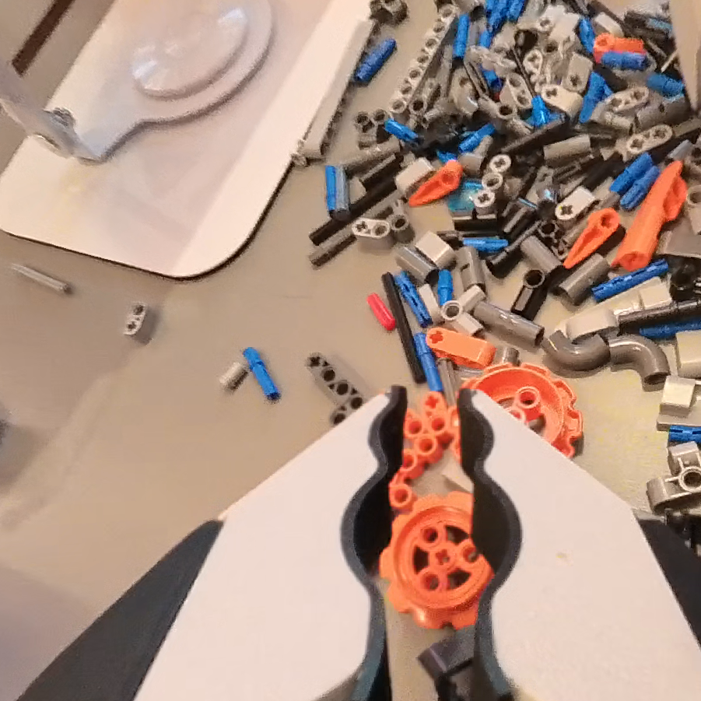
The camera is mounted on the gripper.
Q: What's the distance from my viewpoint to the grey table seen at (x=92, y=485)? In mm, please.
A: Its depth is about 251 mm.
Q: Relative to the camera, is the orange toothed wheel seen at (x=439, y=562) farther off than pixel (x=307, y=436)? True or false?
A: False.
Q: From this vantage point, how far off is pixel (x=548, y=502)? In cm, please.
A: 9 cm from the camera.
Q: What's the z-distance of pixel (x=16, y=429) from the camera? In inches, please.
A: Estimated at 11 in.
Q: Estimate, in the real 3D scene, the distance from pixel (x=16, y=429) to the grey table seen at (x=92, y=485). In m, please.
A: Just about 0.05 m.
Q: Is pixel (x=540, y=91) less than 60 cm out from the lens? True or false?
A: True.
